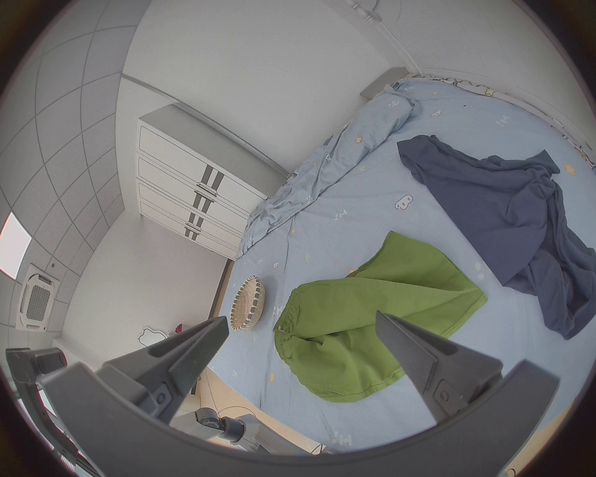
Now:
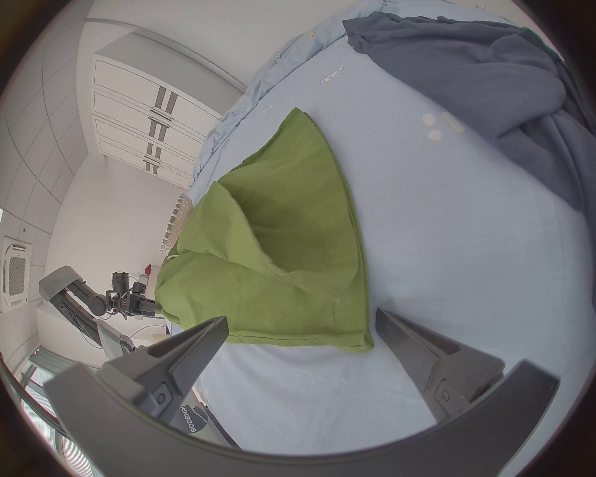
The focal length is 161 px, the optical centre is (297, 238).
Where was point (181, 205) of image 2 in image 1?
[261, 289]
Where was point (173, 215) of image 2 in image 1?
[257, 299]
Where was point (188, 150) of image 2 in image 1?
[230, 222]
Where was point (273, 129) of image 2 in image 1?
[366, 242]
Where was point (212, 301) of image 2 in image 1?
[372, 373]
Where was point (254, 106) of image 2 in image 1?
[314, 199]
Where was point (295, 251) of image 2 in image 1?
hidden
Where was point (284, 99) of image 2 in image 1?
[361, 211]
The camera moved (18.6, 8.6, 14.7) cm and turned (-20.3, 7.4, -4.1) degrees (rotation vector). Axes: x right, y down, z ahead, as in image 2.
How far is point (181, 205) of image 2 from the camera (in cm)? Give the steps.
Match in image 1: (261, 289)
Lens distortion: too large to triangulate
Estimated depth ≈ 51.0 cm
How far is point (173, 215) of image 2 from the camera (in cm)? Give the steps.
Match in image 1: (257, 299)
Lens distortion: too large to triangulate
Estimated depth ≈ 47.9 cm
